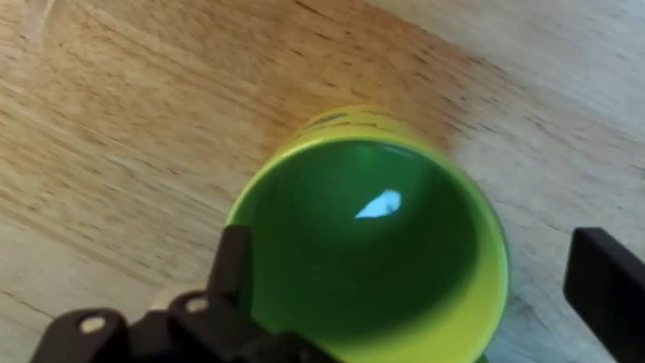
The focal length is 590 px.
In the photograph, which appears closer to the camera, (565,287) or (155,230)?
(565,287)

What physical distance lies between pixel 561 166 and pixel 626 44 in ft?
0.180

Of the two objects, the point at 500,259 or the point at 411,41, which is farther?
the point at 411,41

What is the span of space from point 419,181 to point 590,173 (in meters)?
0.073

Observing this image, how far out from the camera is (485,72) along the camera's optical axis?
0.816 feet

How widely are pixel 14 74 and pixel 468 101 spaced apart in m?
0.202

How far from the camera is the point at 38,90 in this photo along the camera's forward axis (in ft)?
0.863

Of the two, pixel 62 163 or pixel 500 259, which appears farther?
pixel 62 163

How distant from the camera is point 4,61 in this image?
26.1 cm

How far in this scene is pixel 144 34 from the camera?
254mm

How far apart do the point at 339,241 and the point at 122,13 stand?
0.451ft

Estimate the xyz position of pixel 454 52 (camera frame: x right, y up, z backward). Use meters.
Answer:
(0.055, 0.054, -0.248)

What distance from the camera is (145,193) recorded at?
10.66 inches

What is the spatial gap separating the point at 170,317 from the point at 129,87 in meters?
0.174

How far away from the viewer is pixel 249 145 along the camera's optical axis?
0.860 ft

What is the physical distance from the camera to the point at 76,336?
0.102m

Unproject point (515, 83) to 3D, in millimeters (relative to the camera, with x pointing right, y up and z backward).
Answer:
(81, 41, -249)

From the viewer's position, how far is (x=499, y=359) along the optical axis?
10.92 inches

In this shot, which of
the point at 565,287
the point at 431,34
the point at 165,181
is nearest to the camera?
the point at 565,287

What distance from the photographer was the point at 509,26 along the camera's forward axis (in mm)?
244

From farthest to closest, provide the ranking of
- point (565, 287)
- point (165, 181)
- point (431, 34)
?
1. point (165, 181)
2. point (431, 34)
3. point (565, 287)

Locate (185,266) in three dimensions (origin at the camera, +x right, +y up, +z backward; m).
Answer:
(-0.065, -0.040, -0.278)

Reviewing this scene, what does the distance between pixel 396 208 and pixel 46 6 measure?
0.582ft
